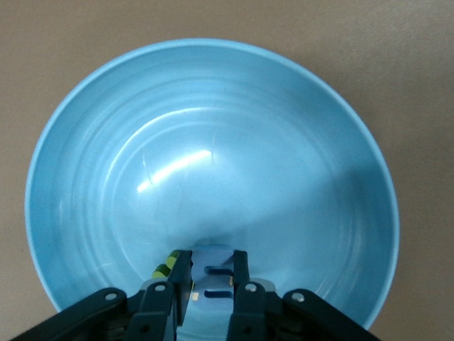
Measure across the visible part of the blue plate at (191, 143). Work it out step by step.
Physical span ≈ 18.5 cm
Edges: (30, 168), (393, 189)
Span in pixels = √((393 − 30)² + (189 − 168)²) = 364 px
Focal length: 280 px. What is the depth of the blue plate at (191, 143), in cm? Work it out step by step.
Distance from the camera = focal length × physical span ÷ span in pixels = 280 × 18.5 ÷ 364 = 14.2 cm
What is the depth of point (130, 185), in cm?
16.7
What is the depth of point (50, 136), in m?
0.145
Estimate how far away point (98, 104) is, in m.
0.148
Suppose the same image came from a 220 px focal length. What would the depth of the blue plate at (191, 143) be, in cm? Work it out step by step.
Distance from the camera = focal length × physical span ÷ span in pixels = 220 × 18.5 ÷ 364 = 11.2 cm
